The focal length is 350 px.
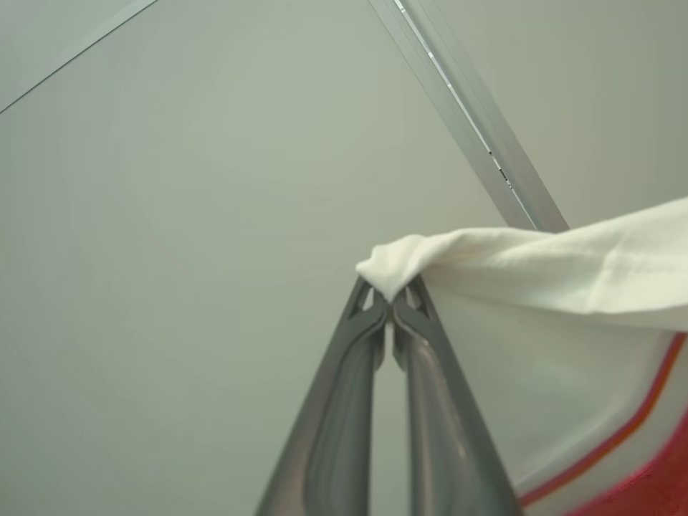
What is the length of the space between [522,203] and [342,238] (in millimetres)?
271

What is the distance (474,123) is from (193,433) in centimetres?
62.1

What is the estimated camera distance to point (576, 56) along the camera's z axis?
460 millimetres

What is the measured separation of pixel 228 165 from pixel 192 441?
0.415 meters

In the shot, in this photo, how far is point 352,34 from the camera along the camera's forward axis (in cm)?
48.7

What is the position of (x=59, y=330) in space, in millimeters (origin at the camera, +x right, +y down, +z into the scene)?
(-425, 108, 549)

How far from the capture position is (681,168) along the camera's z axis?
456 millimetres

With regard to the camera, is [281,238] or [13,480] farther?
[13,480]

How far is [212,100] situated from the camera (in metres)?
0.508

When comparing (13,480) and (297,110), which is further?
(13,480)

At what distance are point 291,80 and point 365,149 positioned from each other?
0.145m

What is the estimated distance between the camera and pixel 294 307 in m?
0.521

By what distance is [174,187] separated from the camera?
20.53 inches

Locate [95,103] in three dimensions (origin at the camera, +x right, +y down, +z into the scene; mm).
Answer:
(-362, -226, 521)

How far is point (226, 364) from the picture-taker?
53.4 cm

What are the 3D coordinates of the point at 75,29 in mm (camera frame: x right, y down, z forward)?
(-385, -329, 501)

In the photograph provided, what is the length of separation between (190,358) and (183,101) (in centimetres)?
37.6

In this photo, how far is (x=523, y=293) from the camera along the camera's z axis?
0.350 ft

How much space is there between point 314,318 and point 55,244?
40.0 centimetres

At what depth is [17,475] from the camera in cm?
57.1
